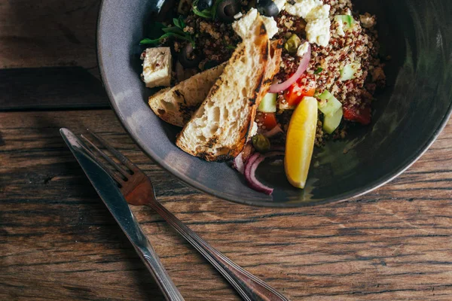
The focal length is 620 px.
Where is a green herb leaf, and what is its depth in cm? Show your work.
Position in the image: (163, 37)
Edge pixels: (139, 41), (190, 37)
Apparent size = √((190 − 139)² + (41 − 37)²) = 51 px
Actual size ≈ 3.9 cm
Distance from the camera = focal length × actual size ÷ apparent size = 620 × 3.9 ÷ 51 = 47.4 cm
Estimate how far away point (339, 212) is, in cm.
50.3
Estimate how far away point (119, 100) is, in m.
0.443
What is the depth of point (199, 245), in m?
0.498
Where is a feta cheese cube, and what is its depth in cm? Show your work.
Position in the image: (157, 67)
Edge pixels: (156, 86), (158, 47)
Apparent size = √((158 − 156)² + (86 − 47)²) = 39 px
Actual size ≈ 2.9 cm
Distance from the camera = focal length × actual size ÷ apparent size = 620 × 2.9 ÷ 39 = 46.1 cm
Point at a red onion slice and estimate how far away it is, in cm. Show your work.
Position in the image: (294, 76)
Edge pixels: (275, 92), (310, 49)
Apparent size = √((310 − 275)² + (92 − 49)²) = 55 px
Actual size ≈ 4.1 cm
Distance from the camera = focal length × actual size ÷ apparent size = 620 × 4.1 ÷ 55 = 46.2 cm
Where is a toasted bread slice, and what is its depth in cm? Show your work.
Position in the image: (230, 102)
Edge pixels: (202, 156), (265, 30)
Apparent size = √((265 − 202)² + (156 − 30)²) = 141 px
Actual size ≈ 10.1 cm
Distance from the camera = focal length × actual size ÷ apparent size = 620 × 10.1 ÷ 141 = 44.4 cm
